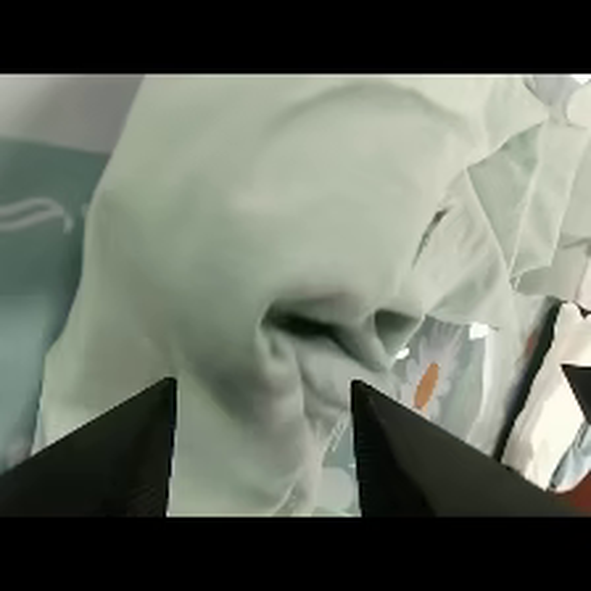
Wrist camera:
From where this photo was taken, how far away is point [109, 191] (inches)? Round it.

About 8 inches from the camera.

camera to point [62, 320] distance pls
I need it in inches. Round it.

Roughly 8 inches from the viewpoint.

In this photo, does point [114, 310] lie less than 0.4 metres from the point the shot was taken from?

yes

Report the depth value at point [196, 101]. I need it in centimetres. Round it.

Roughly 22 centimetres.

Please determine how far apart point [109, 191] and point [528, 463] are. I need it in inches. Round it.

~29 inches

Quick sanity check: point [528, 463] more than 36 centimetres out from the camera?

yes

